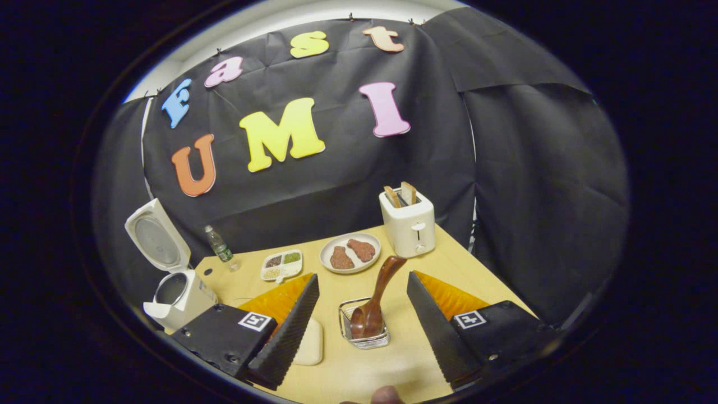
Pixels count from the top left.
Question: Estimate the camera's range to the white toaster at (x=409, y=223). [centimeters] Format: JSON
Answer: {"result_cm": 45.9}

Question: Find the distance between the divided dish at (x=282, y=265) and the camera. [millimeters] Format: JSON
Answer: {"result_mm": 563}

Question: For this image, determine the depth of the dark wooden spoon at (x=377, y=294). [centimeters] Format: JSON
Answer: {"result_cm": 25.6}

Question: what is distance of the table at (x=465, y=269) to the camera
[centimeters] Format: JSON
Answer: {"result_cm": 39.6}

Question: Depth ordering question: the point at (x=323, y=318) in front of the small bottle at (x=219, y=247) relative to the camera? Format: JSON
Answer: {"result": true}

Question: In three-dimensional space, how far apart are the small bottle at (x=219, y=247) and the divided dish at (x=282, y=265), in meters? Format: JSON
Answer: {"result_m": 0.270}

